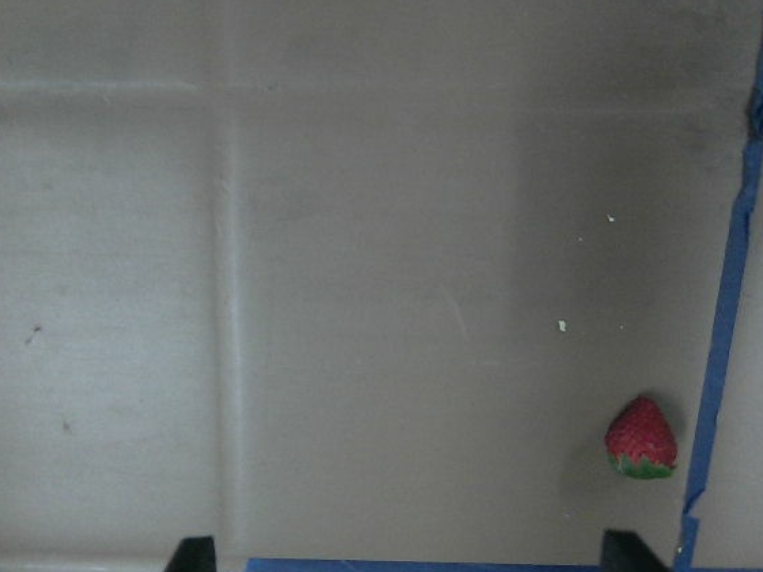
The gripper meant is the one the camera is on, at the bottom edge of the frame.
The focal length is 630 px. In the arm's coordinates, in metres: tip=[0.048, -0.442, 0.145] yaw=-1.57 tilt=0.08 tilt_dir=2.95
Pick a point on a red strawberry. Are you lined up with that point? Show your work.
Red strawberry: pixel (641, 442)
Where the gripper would land: (389, 389)
Error right in the picture ≈ 0.109 m
Error up in the picture ≈ -0.020 m
Picture right, in the arm's axes = (cos(yaw), sin(yaw)) = (cos(-1.57), sin(-1.57)) = (0.001, -1.000)
Picture up, in the arm's axes = (-sin(yaw), cos(yaw)) = (1.000, 0.001)
Move = error right × picture right + error up × picture up = 0.109 × (0.001, -1.000) + (-0.020) × (1.000, 0.001) = (-0.020, -0.109) m
Goal = tip + move = (0.048, -0.442) + (-0.020, -0.109) = (0.028, -0.551) m
Length of the move = √((-0.020)² + (-0.109)²) = 0.111 m
Lined up (within 0.02 m)? 0.111 ≥ 0.02, so no
